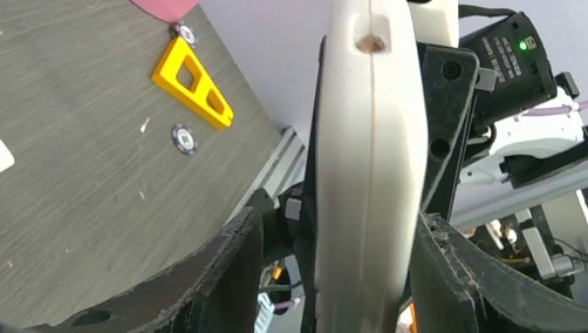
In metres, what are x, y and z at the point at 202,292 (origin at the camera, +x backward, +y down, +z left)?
(-0.087, 0.021, 0.015)

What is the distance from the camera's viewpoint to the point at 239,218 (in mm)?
136

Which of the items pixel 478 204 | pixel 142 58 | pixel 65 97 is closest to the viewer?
pixel 65 97

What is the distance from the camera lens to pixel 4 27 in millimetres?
486

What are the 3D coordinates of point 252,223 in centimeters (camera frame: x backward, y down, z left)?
(-13.2, 1.4, 1.0)

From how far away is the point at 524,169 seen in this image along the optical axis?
0.53 m

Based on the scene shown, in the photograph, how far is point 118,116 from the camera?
1.854ft

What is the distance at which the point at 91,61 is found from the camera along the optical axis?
1.849 feet

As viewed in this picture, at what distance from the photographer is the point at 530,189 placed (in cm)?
83.8

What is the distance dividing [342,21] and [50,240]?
0.41 m

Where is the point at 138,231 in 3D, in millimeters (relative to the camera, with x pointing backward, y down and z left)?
(-528, 65, 153)

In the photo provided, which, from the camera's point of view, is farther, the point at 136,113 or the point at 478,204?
the point at 478,204

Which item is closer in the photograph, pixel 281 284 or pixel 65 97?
pixel 65 97

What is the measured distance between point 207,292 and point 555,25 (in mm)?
807

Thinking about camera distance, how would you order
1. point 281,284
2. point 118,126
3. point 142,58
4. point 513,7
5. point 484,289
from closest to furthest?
point 484,289
point 118,126
point 142,58
point 281,284
point 513,7

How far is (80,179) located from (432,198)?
37.5 cm

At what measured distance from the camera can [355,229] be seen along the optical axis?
0.09m

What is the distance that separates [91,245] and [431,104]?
0.37 meters

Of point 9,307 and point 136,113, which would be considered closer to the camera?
point 9,307

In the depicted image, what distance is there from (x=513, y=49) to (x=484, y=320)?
0.792 feet

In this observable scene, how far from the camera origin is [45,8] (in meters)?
0.54

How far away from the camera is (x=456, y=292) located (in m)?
0.09

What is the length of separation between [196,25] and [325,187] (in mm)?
740
